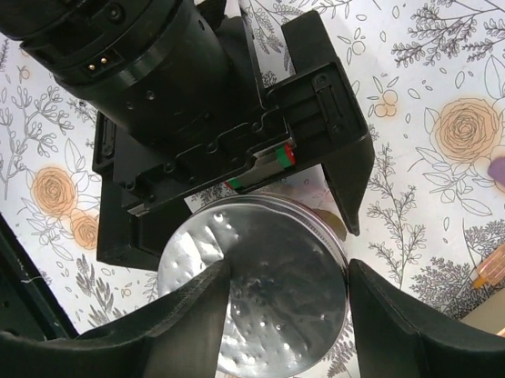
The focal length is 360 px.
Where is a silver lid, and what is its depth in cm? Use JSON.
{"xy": [273, 300], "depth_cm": 15.4}
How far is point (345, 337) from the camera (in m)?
0.258
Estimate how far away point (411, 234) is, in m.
0.237
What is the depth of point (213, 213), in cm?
15.3
